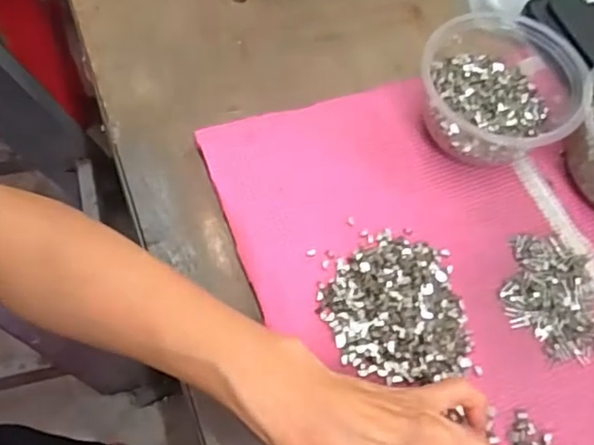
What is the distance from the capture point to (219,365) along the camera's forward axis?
0.30 meters

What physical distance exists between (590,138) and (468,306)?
0.15m

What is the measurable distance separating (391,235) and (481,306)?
0.249 ft

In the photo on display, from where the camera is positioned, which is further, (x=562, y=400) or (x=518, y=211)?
(x=518, y=211)

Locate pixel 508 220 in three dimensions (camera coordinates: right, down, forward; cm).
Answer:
(15.3, -0.1, 44.0)

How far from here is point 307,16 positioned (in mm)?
521

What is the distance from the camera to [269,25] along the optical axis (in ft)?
1.68

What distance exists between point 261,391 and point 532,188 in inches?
10.80

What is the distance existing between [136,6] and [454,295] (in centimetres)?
35.4

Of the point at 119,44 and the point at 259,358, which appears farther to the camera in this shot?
the point at 119,44

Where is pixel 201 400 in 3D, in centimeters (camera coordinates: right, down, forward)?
(-6.0, 11.0, 35.9)

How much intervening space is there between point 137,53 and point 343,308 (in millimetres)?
269

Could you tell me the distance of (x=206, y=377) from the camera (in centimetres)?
29.9

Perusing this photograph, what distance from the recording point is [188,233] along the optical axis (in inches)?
16.15

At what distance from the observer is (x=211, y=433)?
35.4 cm

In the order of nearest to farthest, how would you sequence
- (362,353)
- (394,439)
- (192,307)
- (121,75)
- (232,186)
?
(394,439), (192,307), (362,353), (232,186), (121,75)

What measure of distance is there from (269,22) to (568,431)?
384mm

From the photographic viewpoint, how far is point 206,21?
503mm

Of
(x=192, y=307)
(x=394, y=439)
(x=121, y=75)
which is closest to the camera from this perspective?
(x=394, y=439)

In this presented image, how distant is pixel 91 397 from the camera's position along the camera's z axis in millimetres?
1005

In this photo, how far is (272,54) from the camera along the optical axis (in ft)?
1.62

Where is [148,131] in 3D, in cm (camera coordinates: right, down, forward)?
(-11.3, -6.8, 44.6)

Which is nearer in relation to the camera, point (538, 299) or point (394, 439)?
point (394, 439)
